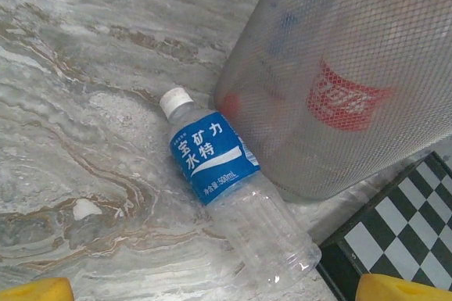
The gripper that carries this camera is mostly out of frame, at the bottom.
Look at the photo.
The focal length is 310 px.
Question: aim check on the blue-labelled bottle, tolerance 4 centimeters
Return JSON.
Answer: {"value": false}

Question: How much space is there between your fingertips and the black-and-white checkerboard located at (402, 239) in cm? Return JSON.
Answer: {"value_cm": 34.4}

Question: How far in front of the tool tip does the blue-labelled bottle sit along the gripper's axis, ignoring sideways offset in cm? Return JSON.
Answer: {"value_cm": 15.9}

